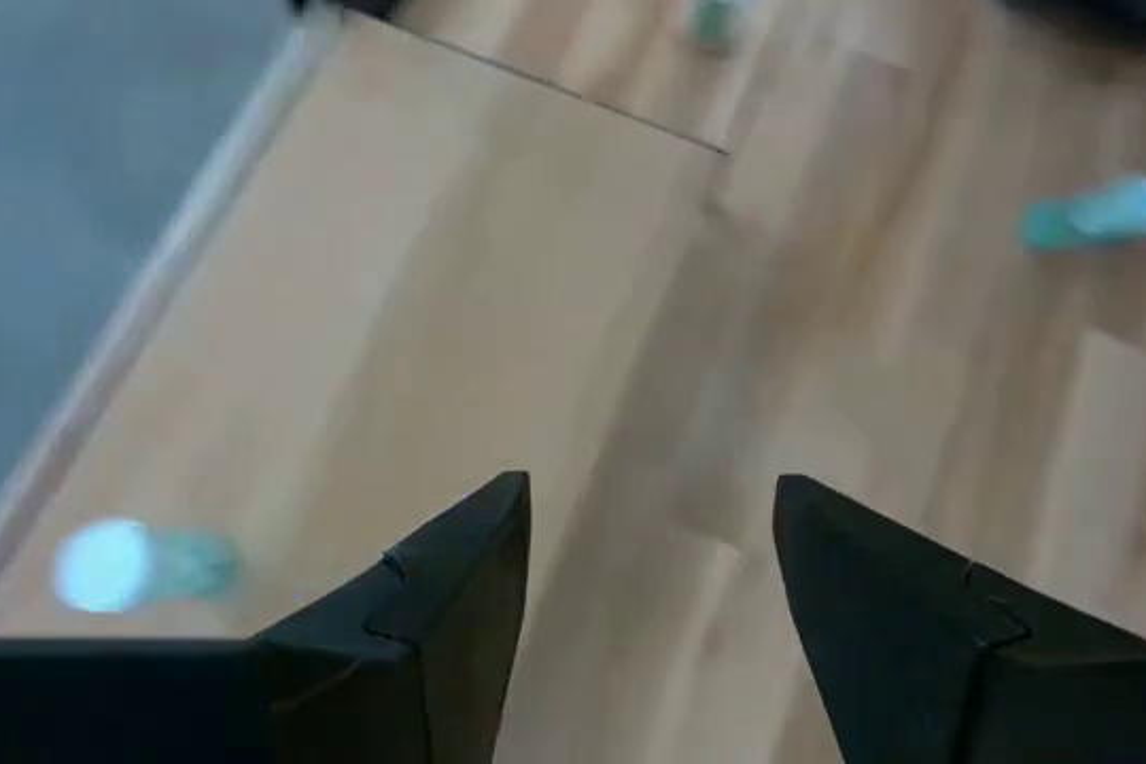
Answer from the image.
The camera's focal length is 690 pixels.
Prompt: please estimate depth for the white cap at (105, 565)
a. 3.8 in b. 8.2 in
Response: b

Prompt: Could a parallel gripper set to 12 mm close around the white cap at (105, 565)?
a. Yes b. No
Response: b

